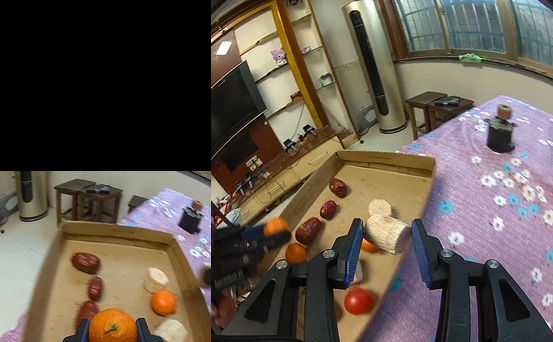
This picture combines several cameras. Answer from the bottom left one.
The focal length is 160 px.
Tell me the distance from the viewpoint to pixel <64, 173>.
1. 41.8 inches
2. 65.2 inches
2
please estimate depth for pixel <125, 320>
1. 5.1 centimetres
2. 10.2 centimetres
2
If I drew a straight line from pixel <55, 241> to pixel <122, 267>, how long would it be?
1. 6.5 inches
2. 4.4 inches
2
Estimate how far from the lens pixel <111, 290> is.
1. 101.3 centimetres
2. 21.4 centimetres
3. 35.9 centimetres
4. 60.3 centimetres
2
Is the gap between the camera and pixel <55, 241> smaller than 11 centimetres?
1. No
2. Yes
1
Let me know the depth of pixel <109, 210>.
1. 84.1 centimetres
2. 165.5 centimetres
2
